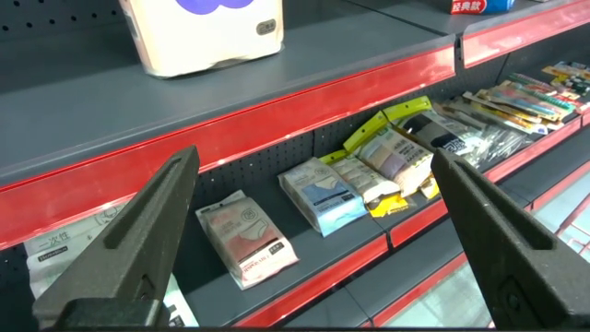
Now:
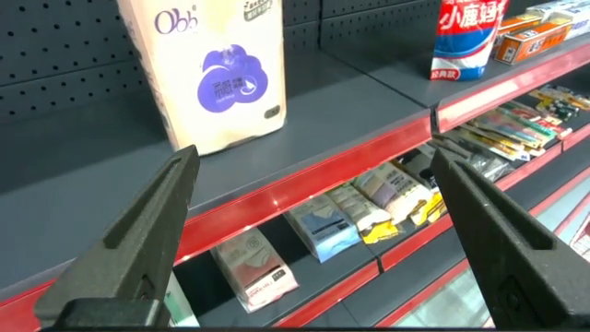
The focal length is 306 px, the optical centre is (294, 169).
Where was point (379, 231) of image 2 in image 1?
[387, 205]
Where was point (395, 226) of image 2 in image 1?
[404, 199]
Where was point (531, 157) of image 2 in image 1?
[549, 130]
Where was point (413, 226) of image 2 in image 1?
[424, 199]
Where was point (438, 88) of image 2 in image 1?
[461, 20]
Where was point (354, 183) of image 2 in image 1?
[359, 156]
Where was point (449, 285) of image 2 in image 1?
[458, 271]
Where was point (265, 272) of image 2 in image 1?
[261, 245]
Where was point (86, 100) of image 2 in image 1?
[46, 29]
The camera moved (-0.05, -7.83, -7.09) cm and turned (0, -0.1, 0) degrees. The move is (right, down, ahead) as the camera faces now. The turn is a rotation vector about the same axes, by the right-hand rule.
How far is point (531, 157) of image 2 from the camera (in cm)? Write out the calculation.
Same point in image 1: (549, 130)
Lens distortion: small
Corrected for the turn = (549, 130) rotated by (0, 0.1, 0) degrees = (550, 130)
Disparity in y = 130 - 157 = -27 px
Pixels from centre = 130 - 169 = -39 px
Depth = (focal length * move down - pixels from centre * move ahead) / disparity = (306 * (-7.83) - (-39) * (-7.09)) / (-27) = (-2395.98 - 276.51) / (-27) = -2672.49 / (-27) = 99.0 cm
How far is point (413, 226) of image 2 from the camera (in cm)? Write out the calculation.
Same point in image 1: (424, 199)
Lens distortion: small
Corrected for the turn = (424, 199) rotated by (0, 0.1, 0) degrees = (425, 199)
Disparity in y = 199 - 226 = -27 px
Pixels from centre = 199 - 169 = 30 px
Depth = (focal length * move down - pixels from centre * move ahead) / disparity = (306 * (-7.83) - 30 * (-7.09)) / (-27) = (-2395.98 - (-212.7)) / (-27) = -2183.28 / (-27) = 80.9 cm
